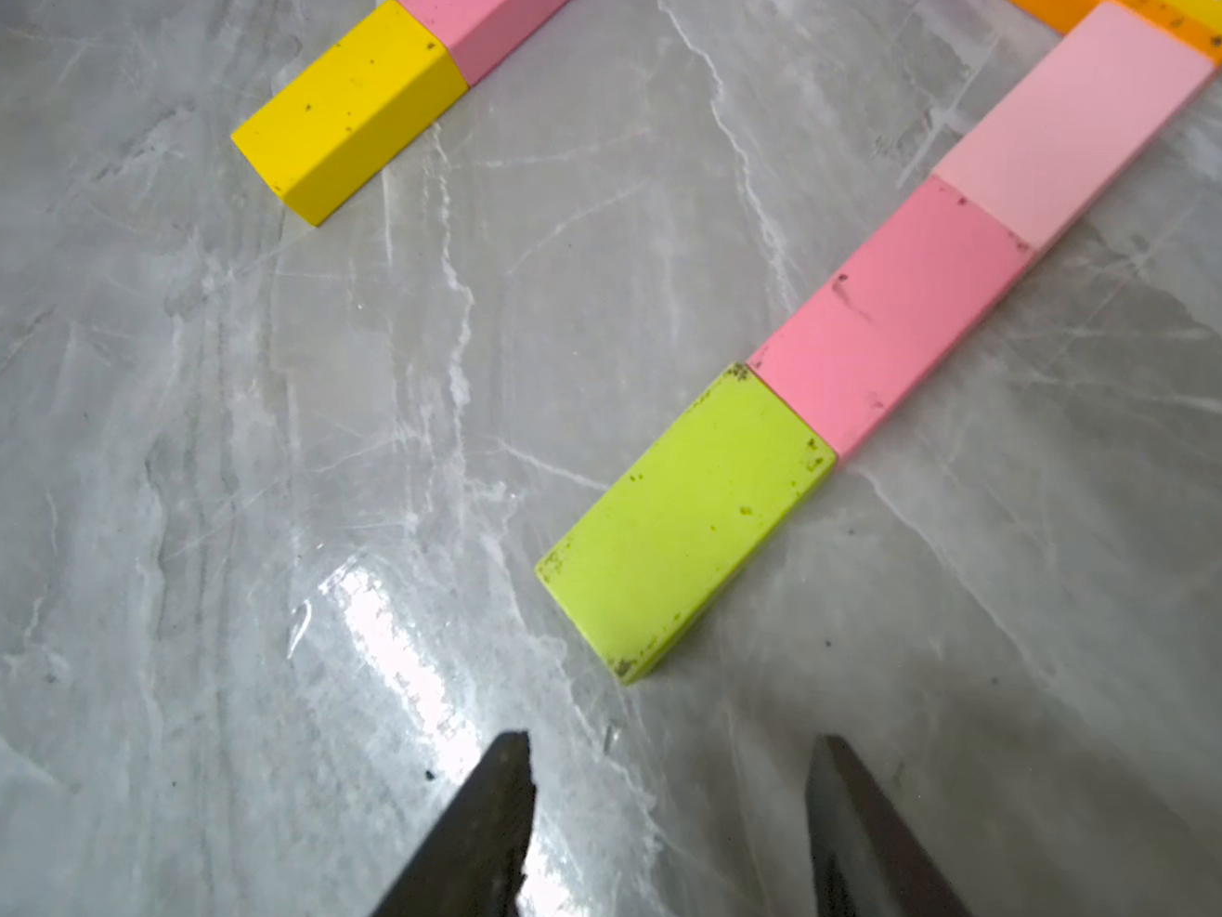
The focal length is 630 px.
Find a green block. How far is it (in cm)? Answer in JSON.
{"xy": [685, 523], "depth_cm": 12.9}
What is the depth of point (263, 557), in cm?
15.6
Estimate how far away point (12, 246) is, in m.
0.198
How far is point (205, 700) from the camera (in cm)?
14.8
